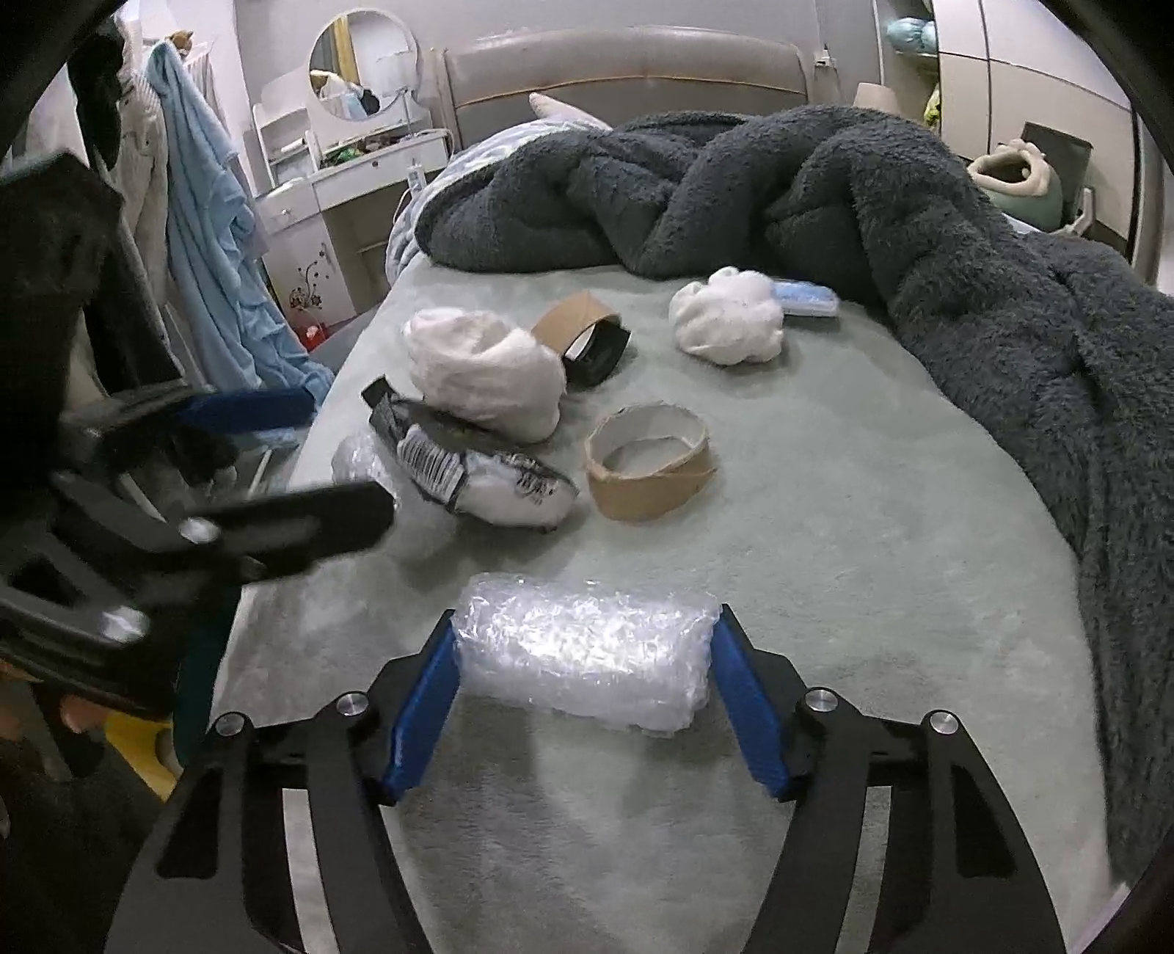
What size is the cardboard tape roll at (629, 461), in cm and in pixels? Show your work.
Real span ≈ 4.5 cm
Edges: (587, 473), (708, 448)
Span in pixels = sqrt((708 - 587)^2 + (473 - 448)^2) = 124 px
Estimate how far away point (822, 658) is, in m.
0.113
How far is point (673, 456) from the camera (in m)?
0.182
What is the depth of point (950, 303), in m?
0.183
